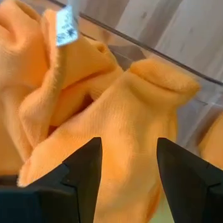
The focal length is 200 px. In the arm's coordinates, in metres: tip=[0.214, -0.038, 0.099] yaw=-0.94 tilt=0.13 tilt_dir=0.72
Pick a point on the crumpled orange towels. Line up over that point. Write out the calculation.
Crumpled orange towels: at (55, 105)
Spot straight below the gripper: (129, 132)
Offset right in the image ≈ -0.053 m
Offset up in the image ≈ 0.016 m
Image right, in the arm's axes = (cos(yaw), sin(yaw)) = (cos(-0.94), sin(-0.94)) = (0.590, -0.808)
Image up, in the arm's axes = (-sin(yaw), cos(yaw)) = (0.808, 0.590)
Move = offset right × image right + offset up × image up = -0.053 × (0.590, -0.808) + 0.016 × (0.808, 0.590) = (-0.018, 0.052) m
Target = tip + move = (0.214, -0.038) + (-0.018, 0.052) = (0.196, 0.014) m
Length of the move = √((-0.018)² + 0.052²) = 0.055 m
Lined up before moving (within 0.02 m)? 0.055 ≥ 0.02, so no
